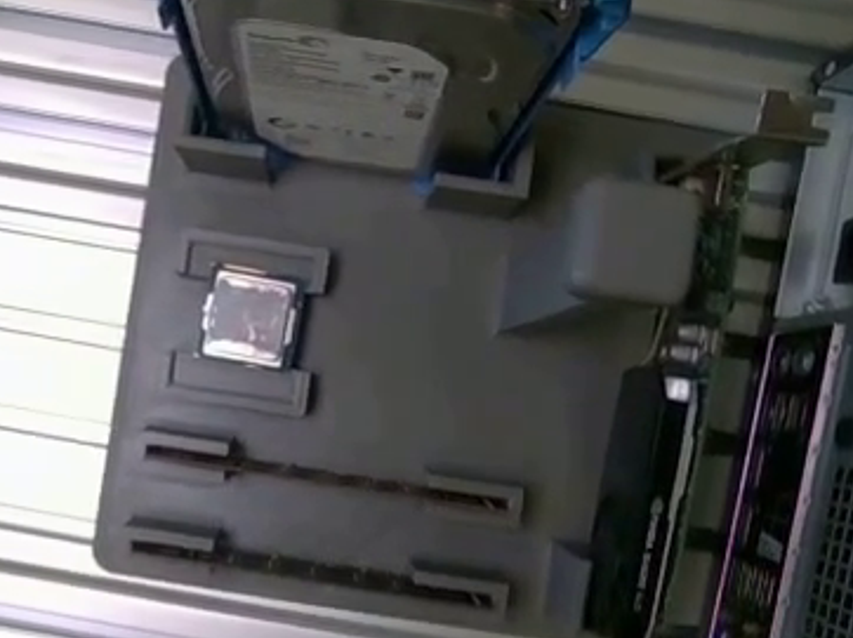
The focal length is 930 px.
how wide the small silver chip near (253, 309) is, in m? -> The small silver chip near (253, 309): about 0.035 m.
